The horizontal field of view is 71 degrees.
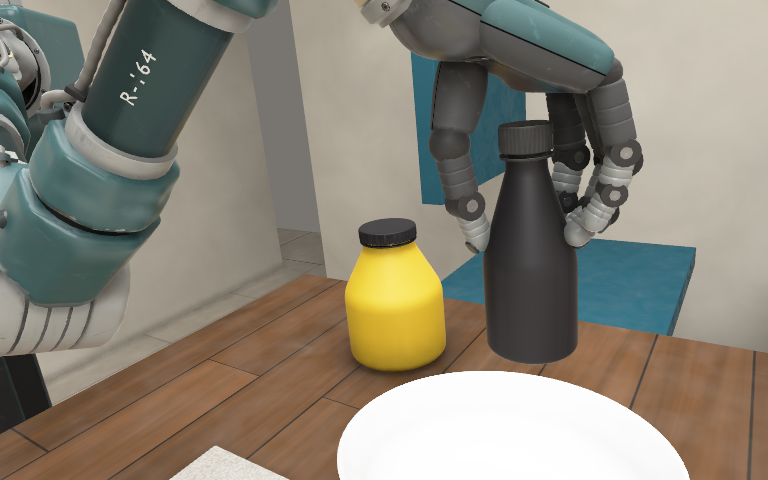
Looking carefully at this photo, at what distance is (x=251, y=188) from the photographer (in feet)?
9.439

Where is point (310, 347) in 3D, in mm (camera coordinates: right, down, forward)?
(-89, 130, 653)

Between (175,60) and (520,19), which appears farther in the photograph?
(175,60)

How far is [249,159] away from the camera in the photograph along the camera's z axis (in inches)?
112.09

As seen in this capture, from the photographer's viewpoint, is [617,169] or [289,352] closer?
[617,169]

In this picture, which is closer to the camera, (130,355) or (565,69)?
(565,69)

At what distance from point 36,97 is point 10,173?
31.0 centimetres

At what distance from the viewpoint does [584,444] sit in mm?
417

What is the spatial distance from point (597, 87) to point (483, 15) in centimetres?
6.1

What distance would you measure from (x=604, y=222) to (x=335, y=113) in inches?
80.04

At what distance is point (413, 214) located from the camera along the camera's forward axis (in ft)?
7.035

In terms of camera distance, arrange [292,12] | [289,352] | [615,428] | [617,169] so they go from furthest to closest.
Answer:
1. [292,12]
2. [289,352]
3. [615,428]
4. [617,169]

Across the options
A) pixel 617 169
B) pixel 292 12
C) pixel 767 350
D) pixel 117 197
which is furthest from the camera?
pixel 292 12

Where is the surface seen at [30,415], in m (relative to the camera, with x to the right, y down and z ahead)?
(-0.535, 0.265, 0.818)

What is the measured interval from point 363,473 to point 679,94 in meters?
1.528

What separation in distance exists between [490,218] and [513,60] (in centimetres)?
175.8

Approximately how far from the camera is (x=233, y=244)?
2811 mm

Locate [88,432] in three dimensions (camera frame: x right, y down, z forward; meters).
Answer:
(-0.290, 0.189, 0.531)

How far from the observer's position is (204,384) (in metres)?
0.595

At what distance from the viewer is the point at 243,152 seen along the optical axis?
281.0 centimetres

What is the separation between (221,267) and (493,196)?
4.940 ft

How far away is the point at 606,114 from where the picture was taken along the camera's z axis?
24.3 centimetres

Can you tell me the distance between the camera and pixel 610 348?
1.923ft
